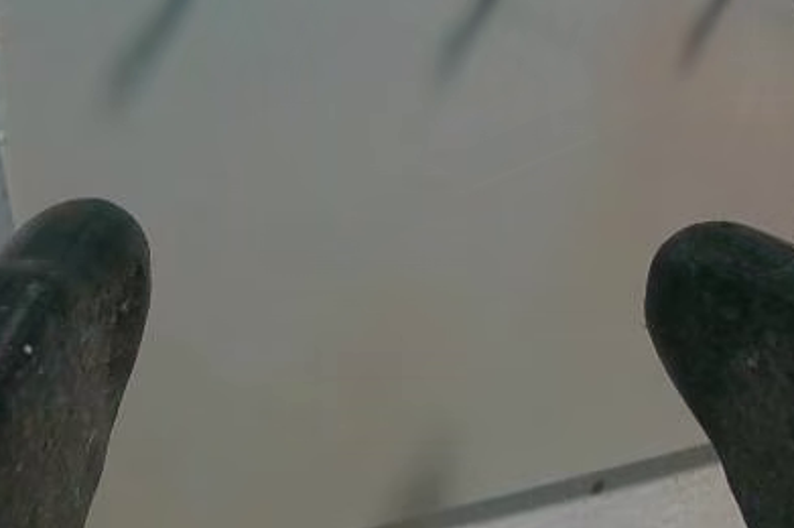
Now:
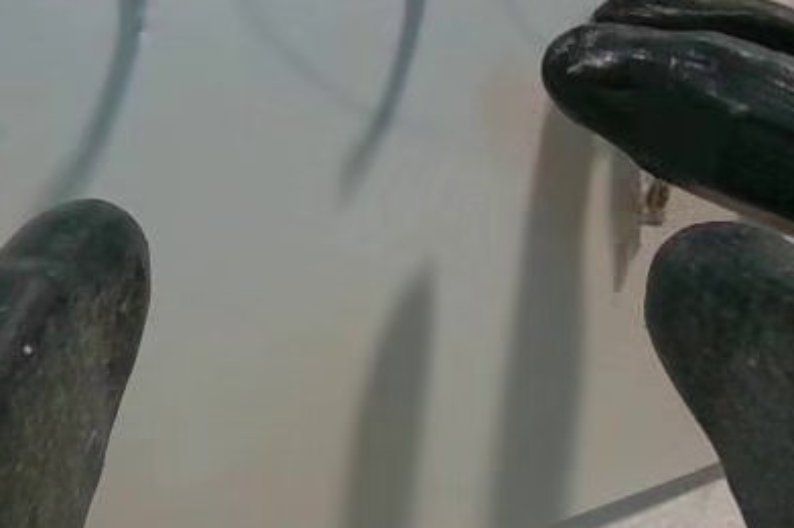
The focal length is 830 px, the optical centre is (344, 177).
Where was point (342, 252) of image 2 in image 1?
[433, 143]
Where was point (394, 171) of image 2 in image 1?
[496, 59]
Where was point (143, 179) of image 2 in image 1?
[231, 39]
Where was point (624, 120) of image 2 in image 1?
moved
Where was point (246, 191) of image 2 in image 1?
[339, 65]
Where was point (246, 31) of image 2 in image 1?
out of view
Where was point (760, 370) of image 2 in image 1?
on the gripper
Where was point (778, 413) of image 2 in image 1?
on the gripper
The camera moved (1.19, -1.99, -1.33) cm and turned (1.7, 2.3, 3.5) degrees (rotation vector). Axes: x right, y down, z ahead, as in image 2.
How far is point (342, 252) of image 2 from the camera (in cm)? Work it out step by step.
Same point in image 1: (433, 143)
Lens distortion: small
Without the rotation = (433, 143) rotated by (-1.7, -2.3, -3.5) degrees = (398, 163)
Parallax in y = 163 - 252 = -89 px
Pixels from centre = 163 - 177 = -14 px
Depth = (focal length * move down - pixels from centre * move ahead) / parallax = (830 * (-1.99) - (-14) * (-1.33)) / (-89) = (-1651.7 - 18.62) / (-89) = -1670.32 / (-89) = 18.8 cm
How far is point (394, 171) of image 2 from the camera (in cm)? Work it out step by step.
Same point in image 1: (496, 59)
Lens distortion: small
Without the rotation = (496, 59) rotated by (-1.7, -2.3, -3.5) degrees = (455, 77)
Parallax in y = 77 - 171 = -94 px
Pixels from centre = 77 - 177 = -100 px
Depth = (focal length * move down - pixels from centre * move ahead) / parallax = (830 * (-1.99) - (-100) * (-1.33)) / (-94) = (-1651.7 - 133) / (-94) = -1784.7 / (-94) = 19.0 cm
